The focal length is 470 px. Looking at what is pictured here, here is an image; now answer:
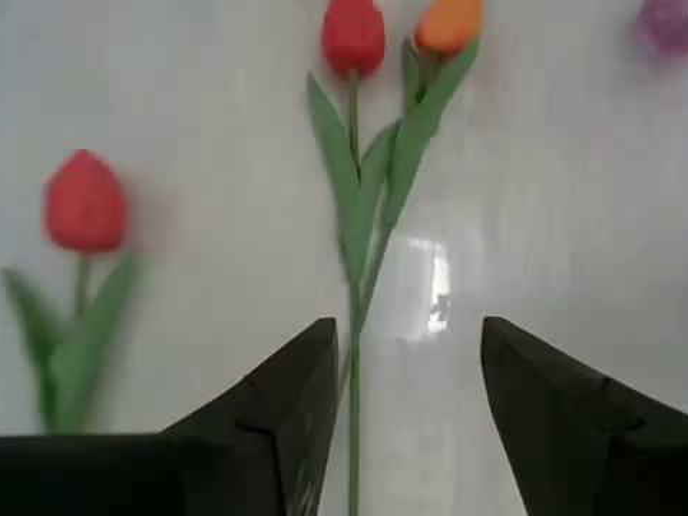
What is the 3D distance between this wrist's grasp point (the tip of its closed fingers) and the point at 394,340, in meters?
0.147

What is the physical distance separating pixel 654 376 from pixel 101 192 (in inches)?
12.45

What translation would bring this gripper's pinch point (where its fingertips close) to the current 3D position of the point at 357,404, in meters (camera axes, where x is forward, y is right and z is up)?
(0.137, -0.009, -0.059)

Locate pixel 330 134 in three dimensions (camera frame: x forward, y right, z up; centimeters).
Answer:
(26.2, -0.7, 7.0)

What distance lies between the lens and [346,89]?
0.887 ft

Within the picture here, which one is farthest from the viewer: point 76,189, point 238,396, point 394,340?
point 394,340

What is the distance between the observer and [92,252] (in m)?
0.228

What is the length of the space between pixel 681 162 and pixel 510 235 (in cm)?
12.9

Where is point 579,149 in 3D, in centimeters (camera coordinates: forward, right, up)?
(27.9, 14.6, 6.7)

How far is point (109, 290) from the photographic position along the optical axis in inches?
9.26

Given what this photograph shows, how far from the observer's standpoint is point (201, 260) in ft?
0.818

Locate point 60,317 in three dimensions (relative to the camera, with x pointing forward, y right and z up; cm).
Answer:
(23.7, -14.2, -3.0)

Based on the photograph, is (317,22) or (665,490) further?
(317,22)

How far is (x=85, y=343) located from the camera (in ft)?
0.741

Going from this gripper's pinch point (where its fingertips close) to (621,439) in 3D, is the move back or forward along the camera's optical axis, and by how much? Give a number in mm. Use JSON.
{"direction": "back", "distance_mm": 53}

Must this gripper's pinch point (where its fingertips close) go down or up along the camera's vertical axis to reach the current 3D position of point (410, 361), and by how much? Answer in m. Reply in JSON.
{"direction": "down", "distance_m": 0.038}

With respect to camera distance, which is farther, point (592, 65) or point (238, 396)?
point (592, 65)

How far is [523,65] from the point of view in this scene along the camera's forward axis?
0.283 meters

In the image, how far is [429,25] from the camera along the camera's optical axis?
25.0cm

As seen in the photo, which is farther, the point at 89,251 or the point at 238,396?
the point at 89,251

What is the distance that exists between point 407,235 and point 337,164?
0.056m

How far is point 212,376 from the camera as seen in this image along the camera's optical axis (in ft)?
0.792

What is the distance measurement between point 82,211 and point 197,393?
0.340 ft

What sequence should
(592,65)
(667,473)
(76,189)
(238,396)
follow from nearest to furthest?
1. (667,473)
2. (238,396)
3. (76,189)
4. (592,65)

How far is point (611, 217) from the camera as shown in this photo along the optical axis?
27.4 centimetres

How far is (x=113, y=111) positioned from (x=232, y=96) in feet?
0.210

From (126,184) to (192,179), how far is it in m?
0.034
